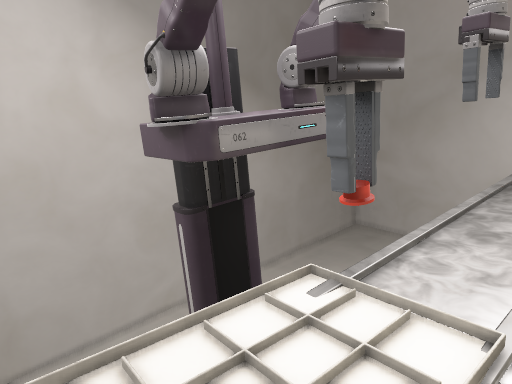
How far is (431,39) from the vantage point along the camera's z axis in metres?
2.474

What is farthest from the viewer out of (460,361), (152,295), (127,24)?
(152,295)

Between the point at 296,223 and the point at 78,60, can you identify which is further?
the point at 296,223

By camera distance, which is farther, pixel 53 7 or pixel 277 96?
pixel 277 96

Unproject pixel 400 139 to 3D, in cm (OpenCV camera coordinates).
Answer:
(114.1, -41.5, 280.8)

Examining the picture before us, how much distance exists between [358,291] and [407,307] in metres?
0.081

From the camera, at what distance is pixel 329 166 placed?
2.970 m

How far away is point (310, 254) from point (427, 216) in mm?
963

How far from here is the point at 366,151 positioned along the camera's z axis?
372 mm

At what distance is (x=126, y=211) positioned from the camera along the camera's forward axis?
6.293 feet

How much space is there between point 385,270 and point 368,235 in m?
2.487

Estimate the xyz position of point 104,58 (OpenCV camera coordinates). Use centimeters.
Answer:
(-74.4, -65.6, 174.7)

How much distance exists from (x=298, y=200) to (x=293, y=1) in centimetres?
142.8

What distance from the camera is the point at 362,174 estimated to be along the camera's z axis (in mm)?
382

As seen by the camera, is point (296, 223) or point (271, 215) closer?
point (271, 215)

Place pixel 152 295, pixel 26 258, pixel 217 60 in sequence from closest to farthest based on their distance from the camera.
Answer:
pixel 217 60
pixel 26 258
pixel 152 295

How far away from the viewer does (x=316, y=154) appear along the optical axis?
2845 mm

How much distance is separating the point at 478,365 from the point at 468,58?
54.7 cm

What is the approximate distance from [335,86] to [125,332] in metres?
2.024

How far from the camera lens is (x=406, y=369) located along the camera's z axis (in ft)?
1.237

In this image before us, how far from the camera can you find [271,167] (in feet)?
8.374

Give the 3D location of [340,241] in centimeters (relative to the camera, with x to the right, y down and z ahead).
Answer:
(70.0, 41.0, 294.7)

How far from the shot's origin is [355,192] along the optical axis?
363 mm
